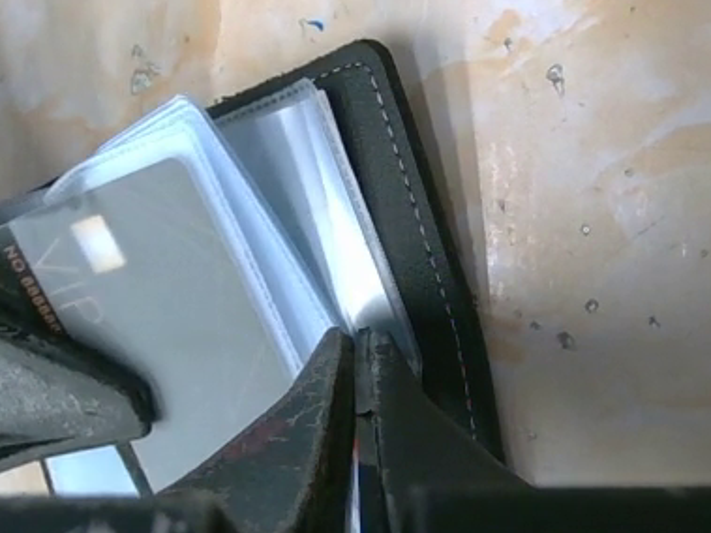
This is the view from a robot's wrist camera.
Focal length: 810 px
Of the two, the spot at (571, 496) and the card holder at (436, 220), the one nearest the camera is the spot at (571, 496).
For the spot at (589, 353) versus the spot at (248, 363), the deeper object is the spot at (248, 363).
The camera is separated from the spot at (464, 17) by 13.7 cm.
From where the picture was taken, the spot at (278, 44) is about 16.6 cm away.
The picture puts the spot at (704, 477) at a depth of 12.1 cm.
